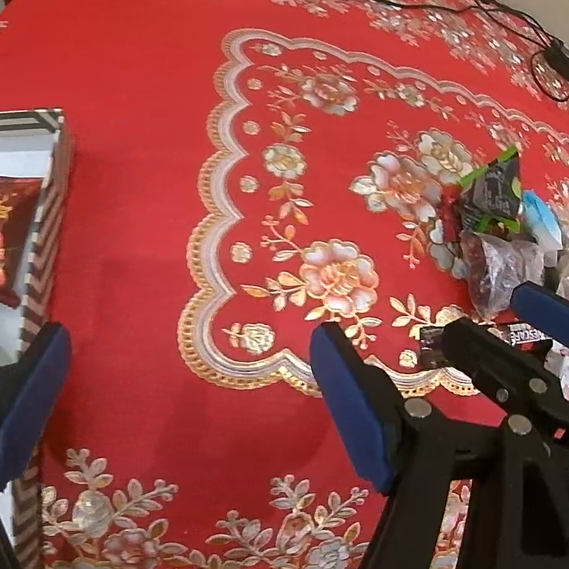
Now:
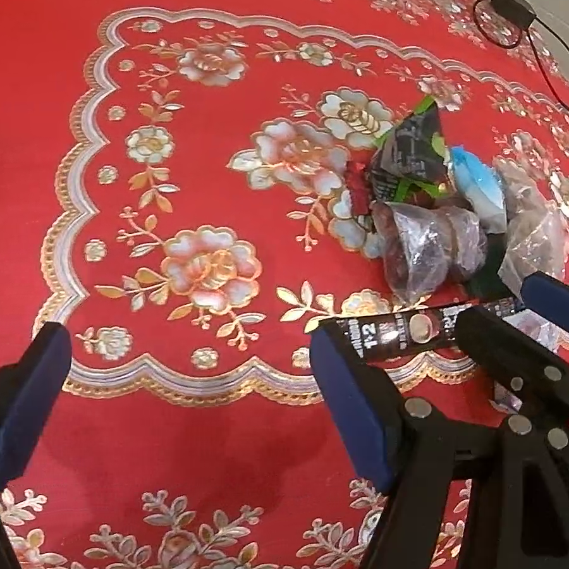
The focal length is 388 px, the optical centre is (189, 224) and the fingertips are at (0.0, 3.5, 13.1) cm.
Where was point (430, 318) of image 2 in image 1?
[501, 332]
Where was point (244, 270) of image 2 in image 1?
[366, 281]
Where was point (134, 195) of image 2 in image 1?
[274, 205]
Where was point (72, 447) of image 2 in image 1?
[210, 437]
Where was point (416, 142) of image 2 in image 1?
[501, 184]
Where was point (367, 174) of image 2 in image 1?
[457, 207]
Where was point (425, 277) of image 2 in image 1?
[501, 297]
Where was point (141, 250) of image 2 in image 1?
[282, 255]
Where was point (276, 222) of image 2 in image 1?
[388, 241]
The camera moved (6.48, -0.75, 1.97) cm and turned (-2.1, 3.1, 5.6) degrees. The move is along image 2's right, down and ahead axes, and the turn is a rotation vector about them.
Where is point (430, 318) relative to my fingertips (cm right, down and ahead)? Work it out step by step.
Match in image 1: (501, 332)
Lens distortion: too large to triangulate
Depth ≈ 17.3 cm
Right of the camera ≈ 12.8 cm
Down from the camera ≈ 5.0 cm
Offset = (right, down, depth) − fingertips = (12.8, 5.0, 17.3) − (0.0, 3.5, 13.1) = (12.8, 1.5, 4.2) cm
If I closed now, would that point be between the fingertips? no
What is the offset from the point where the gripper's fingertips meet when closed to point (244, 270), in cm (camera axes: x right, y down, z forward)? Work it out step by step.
Match in image 1: (366, 281)
Lens distortion: too large to triangulate
Depth ≈ 19.2 cm
Right of the camera = (x − centre x) × depth ÷ focal length = (244 − 189) × 19.2 ÷ 388 = 2.7 cm
Down from the camera = (y − centre y) × depth ÷ focal length = (270 − 224) × 19.2 ÷ 388 = 2.3 cm
Offset = (right, down, depth) − fingertips = (2.7, 2.3, 19.2) − (0.0, 3.5, 13.1) = (2.7, -1.2, 6.1) cm
If I closed now, would that point be between the fingertips? no
